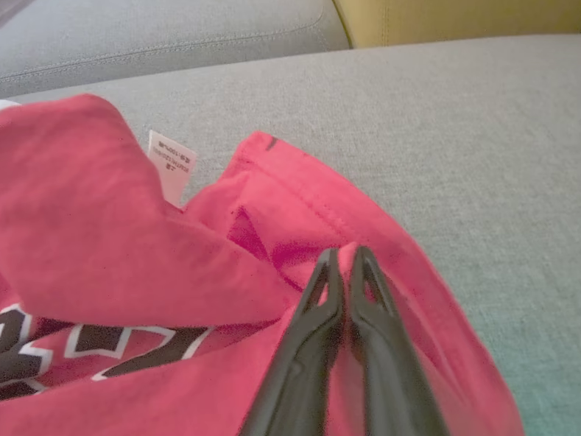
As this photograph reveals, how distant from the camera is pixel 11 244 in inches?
4.87

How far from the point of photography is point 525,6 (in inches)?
16.23

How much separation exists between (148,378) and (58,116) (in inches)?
3.43

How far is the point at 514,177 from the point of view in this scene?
0.594 ft

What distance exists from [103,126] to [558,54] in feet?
1.148

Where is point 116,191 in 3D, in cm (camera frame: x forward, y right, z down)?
(11.4, -5.0, -0.8)

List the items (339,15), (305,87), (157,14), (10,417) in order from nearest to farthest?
(10,417), (305,87), (157,14), (339,15)

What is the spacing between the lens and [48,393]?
0.412 ft

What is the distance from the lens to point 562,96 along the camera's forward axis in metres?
0.229

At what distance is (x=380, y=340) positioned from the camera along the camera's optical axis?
0.068 m

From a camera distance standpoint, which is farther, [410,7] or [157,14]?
[157,14]

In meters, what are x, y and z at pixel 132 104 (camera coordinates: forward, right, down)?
(0.299, -0.119, -0.087)

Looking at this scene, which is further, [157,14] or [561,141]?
[157,14]

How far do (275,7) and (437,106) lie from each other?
37.8cm

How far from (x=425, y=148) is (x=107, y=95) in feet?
0.864

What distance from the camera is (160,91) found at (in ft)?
1.023

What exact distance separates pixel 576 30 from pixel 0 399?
653mm

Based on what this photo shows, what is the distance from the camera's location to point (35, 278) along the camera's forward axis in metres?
0.123

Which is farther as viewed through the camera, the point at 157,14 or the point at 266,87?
the point at 157,14

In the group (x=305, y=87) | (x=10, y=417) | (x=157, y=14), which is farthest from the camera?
(x=157, y=14)

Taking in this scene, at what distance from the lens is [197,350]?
13.5cm

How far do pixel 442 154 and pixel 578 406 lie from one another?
0.138 metres

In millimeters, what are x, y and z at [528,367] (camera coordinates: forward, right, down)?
(120, 87, 55)
